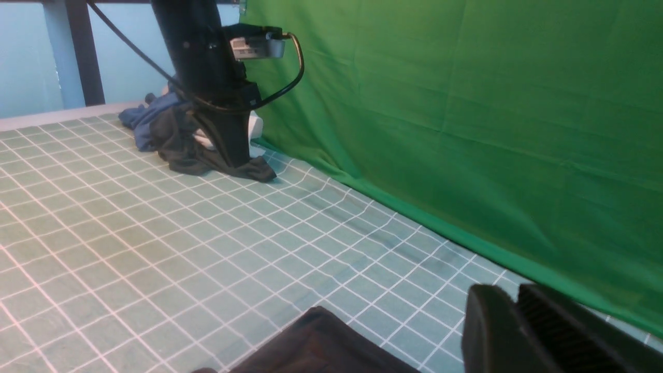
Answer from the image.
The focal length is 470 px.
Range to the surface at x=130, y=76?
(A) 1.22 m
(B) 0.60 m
(A)
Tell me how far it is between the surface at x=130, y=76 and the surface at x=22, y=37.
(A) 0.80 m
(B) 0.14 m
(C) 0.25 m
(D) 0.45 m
(C)
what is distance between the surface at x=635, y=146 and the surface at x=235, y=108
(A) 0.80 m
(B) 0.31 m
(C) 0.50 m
(C)
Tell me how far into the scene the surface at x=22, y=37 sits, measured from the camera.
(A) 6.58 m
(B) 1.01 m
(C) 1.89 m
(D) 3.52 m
(B)
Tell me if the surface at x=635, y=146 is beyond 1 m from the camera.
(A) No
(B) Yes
(A)
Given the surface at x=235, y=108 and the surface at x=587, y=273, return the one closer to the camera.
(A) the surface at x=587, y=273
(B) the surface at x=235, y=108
(B)
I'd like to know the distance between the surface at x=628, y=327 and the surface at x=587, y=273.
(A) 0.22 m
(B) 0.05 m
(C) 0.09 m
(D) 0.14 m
(C)
